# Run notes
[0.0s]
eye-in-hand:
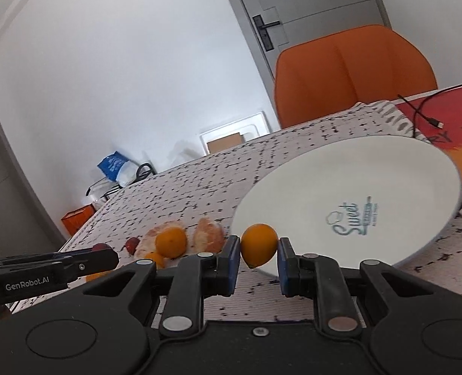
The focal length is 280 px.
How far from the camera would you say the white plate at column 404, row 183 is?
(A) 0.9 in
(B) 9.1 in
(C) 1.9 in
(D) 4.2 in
(B) 9.1 in
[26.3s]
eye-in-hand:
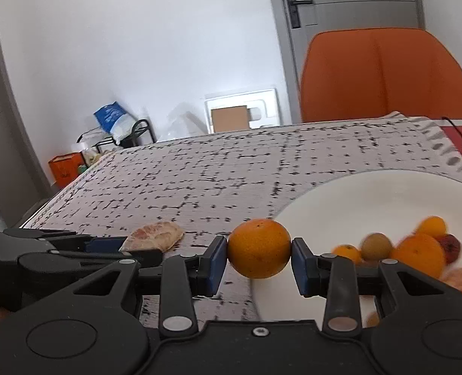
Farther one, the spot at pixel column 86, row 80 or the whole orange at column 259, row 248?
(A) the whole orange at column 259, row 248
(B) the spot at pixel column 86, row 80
(B) the spot at pixel column 86, row 80
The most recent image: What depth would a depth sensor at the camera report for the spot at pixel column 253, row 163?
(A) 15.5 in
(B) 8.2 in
(A) 15.5 in
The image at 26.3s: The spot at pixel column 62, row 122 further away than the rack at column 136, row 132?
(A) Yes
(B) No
(A) Yes
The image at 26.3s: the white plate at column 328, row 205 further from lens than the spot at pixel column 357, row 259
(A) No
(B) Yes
(B) Yes
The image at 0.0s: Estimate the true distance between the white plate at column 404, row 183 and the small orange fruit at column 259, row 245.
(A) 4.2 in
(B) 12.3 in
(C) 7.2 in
(C) 7.2 in
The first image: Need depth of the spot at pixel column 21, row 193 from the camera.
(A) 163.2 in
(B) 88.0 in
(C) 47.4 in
(B) 88.0 in
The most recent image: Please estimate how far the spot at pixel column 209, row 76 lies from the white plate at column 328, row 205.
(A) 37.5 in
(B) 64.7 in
(B) 64.7 in
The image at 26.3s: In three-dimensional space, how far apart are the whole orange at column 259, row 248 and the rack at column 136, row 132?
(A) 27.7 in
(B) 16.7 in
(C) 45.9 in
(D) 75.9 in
(D) 75.9 in
